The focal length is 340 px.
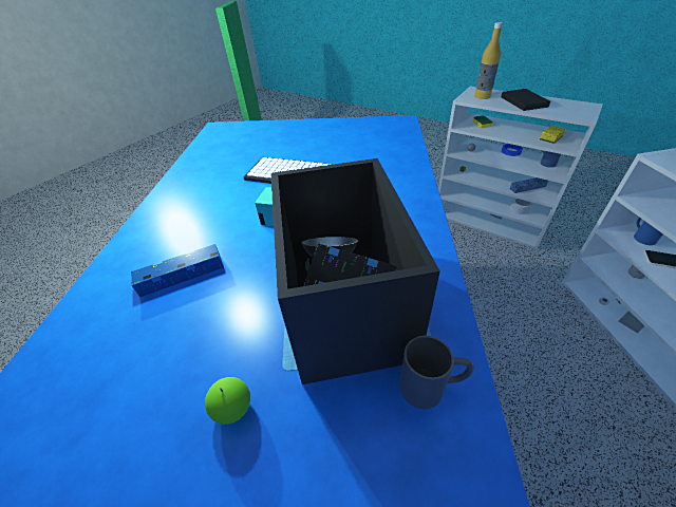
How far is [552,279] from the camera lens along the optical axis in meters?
1.671

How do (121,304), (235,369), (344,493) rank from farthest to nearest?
1. (121,304)
2. (235,369)
3. (344,493)

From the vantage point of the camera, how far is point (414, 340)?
0.489m

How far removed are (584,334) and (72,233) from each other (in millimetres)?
2907

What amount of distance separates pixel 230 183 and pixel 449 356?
815mm

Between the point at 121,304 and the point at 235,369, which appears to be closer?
the point at 235,369

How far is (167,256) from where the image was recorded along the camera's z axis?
2.616 ft

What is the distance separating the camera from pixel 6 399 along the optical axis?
1.832 feet

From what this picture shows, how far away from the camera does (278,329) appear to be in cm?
62.9

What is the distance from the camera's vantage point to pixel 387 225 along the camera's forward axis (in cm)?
58.9

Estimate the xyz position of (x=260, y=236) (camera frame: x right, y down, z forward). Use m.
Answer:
(-0.192, -0.043, 0.832)

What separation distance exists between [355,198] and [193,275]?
1.272 ft

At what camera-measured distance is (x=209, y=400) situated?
482 mm

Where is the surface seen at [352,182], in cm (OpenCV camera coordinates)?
(2.7, -13.6, 64.2)

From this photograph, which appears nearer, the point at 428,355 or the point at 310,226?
the point at 428,355

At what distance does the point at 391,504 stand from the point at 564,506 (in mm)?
972

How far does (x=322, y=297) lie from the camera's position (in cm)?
40.9
